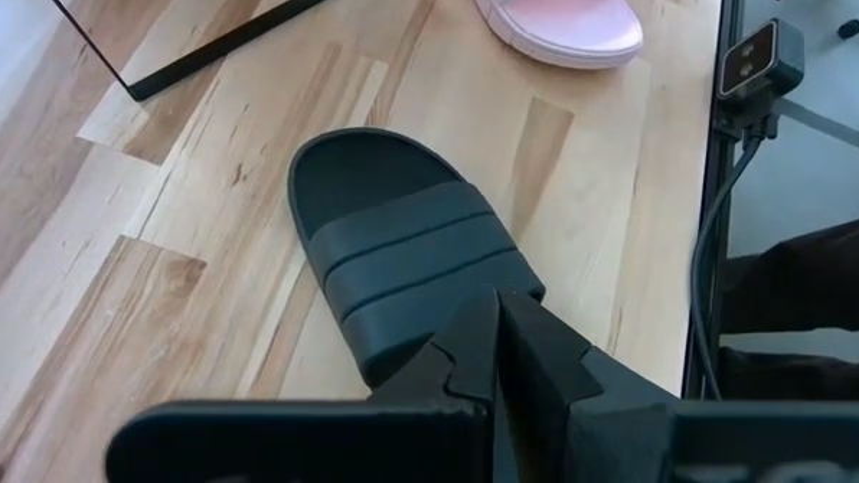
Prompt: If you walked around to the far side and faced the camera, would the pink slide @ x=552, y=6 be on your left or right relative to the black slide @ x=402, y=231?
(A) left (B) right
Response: (A) left

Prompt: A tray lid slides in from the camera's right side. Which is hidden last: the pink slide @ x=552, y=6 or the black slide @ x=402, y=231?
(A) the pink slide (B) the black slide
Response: (B) the black slide

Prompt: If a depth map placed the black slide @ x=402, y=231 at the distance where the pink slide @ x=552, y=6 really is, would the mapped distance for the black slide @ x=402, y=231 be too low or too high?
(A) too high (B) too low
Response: (A) too high

